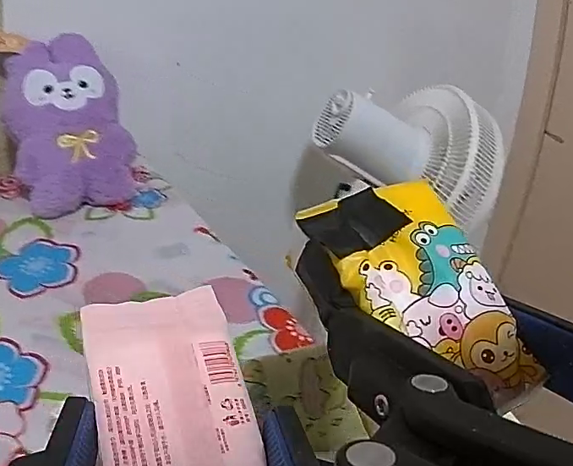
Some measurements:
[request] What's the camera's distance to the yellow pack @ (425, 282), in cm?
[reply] 13.5 centimetres
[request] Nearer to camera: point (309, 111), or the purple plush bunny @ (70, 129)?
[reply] The purple plush bunny @ (70, 129)
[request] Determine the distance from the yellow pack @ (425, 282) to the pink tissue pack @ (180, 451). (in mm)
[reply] 75 millimetres
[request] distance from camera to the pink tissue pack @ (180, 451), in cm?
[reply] 10.7 centimetres
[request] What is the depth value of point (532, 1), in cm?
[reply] 99.1 centimetres
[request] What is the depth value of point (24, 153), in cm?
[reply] 49.8 centimetres
